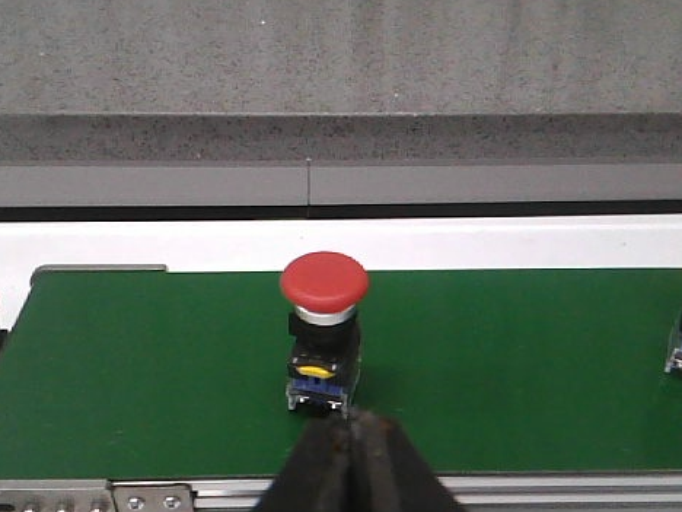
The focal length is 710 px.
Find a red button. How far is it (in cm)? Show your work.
Position in the image: (322, 282)
Opposite edges: (280, 282), (367, 282)
Size in pixels = 367 − 280 = 87 px
Physical size ≈ 3.9 cm
Distance from the camera = focal length × physical size ÷ size in pixels = 710 × 3.9 ÷ 87 = 31.8 cm
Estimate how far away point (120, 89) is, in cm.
55.1
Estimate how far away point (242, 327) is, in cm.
39.3
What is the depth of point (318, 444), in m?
0.10
